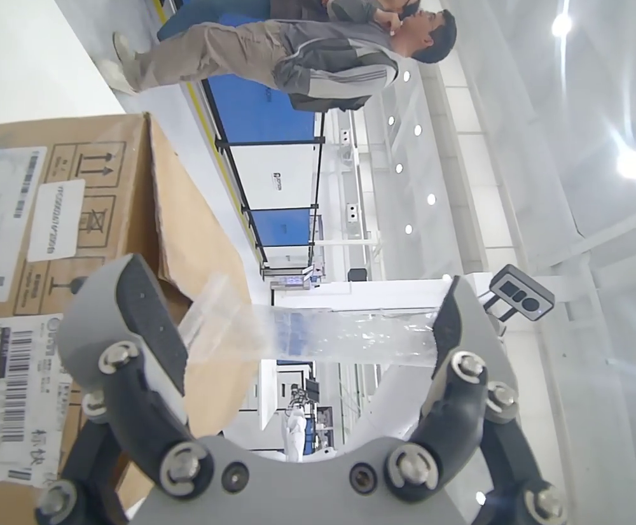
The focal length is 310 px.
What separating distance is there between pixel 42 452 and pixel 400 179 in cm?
663.6

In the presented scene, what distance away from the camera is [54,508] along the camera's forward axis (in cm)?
5.8

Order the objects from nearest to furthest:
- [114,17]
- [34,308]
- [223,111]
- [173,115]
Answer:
1. [34,308]
2. [114,17]
3. [173,115]
4. [223,111]

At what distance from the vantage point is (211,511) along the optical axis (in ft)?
0.171

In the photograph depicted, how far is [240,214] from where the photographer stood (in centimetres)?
422.0

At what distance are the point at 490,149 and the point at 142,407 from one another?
19.434ft

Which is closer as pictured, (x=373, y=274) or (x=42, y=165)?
(x=42, y=165)

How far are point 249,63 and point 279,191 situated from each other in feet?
8.364

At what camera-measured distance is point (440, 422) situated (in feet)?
0.230

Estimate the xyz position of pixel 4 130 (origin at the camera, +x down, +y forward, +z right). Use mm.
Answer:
(-89, 180, -211)

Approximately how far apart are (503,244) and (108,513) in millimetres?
5476

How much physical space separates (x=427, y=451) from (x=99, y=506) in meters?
0.075

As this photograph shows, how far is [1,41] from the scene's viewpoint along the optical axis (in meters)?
0.228

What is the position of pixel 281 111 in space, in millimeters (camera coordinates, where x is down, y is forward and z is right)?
(-1396, 2765, -334)

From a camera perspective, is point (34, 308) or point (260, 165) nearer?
point (34, 308)

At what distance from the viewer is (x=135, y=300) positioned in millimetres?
85

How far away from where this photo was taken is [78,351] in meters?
0.073

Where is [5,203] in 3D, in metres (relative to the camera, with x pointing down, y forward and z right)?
(-0.036, 0.165, -0.190)

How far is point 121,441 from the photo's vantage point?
63mm

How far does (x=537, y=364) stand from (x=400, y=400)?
5.297m

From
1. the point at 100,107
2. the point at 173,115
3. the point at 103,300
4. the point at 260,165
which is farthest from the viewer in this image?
the point at 260,165

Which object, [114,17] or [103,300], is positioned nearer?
[103,300]

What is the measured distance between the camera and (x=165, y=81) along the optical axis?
1.455 m
